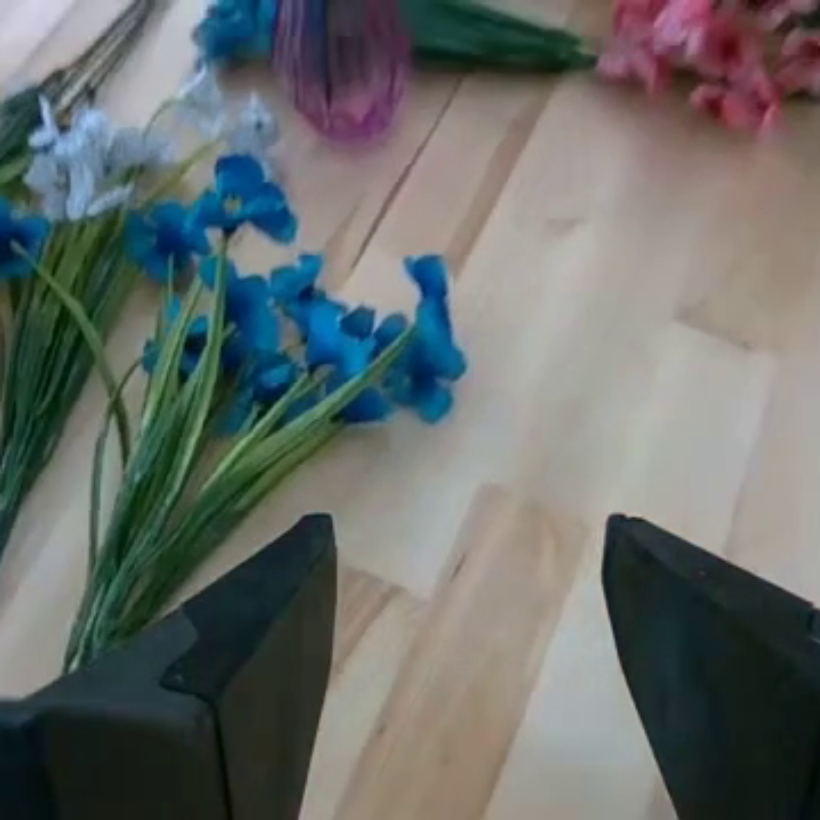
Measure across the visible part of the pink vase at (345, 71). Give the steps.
Real size: about 5.5 cm
Edge pixels: (279, 71), (406, 71)
Apparent size = 406 - 279 = 127 px
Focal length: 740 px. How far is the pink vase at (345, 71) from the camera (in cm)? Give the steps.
Distance = focal length * real size / apparent size = 740 * 5.5 / 127 = 32.0 cm
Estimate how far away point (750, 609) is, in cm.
7.4
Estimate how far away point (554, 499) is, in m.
0.27
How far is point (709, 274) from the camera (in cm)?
30.3
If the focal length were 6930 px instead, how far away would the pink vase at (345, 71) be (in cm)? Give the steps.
Distance = focal length * real size / apparent size = 6930 * 5.5 / 127 = 300.1 cm
